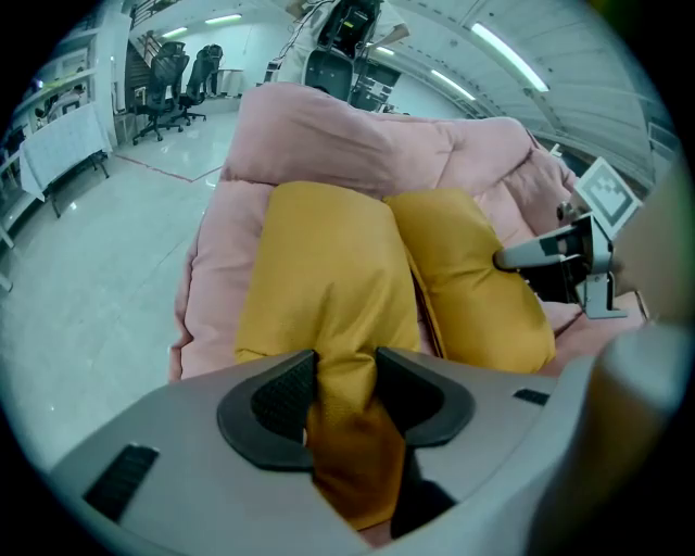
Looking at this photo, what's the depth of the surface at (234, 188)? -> about 0.191 m
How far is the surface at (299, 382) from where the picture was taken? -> about 0.072 m
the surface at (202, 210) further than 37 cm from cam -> yes
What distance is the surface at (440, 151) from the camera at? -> about 0.264 m
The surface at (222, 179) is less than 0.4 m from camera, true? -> yes
